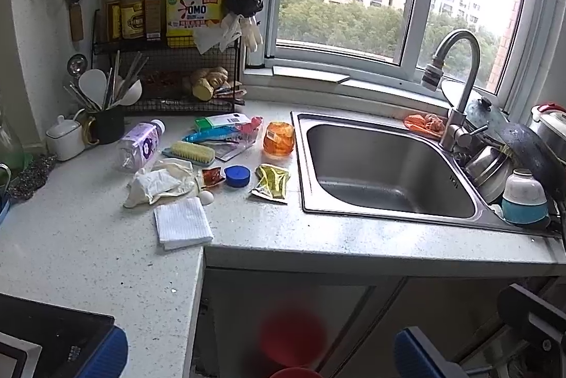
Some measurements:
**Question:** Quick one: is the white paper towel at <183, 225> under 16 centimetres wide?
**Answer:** Yes.

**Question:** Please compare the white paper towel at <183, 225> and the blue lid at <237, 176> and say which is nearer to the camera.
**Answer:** The white paper towel.

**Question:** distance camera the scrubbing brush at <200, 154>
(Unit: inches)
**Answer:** 22.4 inches.

